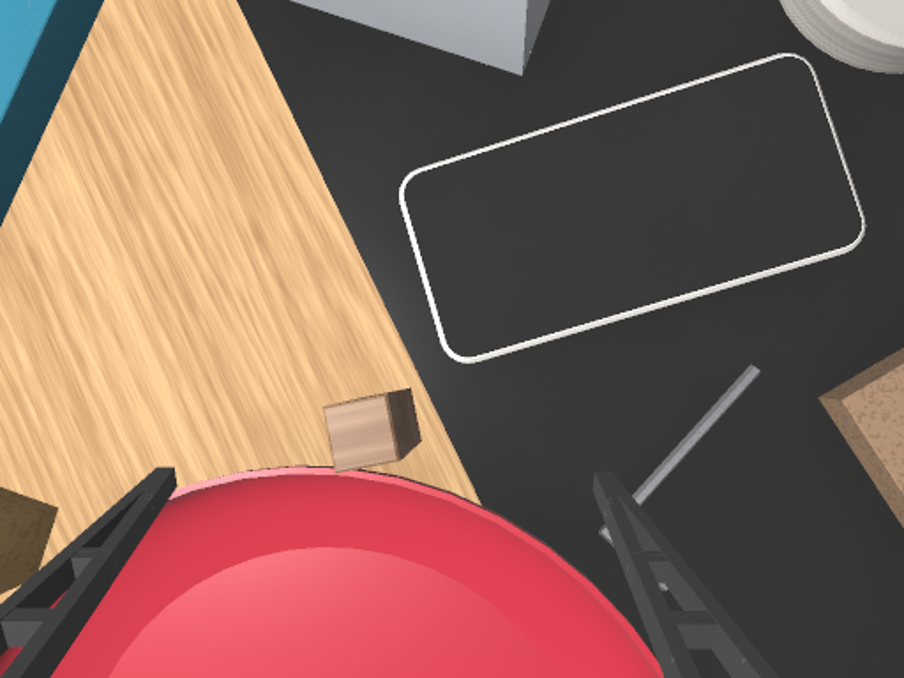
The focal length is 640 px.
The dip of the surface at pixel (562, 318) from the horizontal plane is 0°.
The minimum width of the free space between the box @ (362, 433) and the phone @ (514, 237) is 0.019 metres.
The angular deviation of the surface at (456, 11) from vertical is 0°.
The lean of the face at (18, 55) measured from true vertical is 89°.
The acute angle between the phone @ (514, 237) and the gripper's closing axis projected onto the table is 17°.
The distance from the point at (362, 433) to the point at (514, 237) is 0.090 metres.
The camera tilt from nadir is 5°.
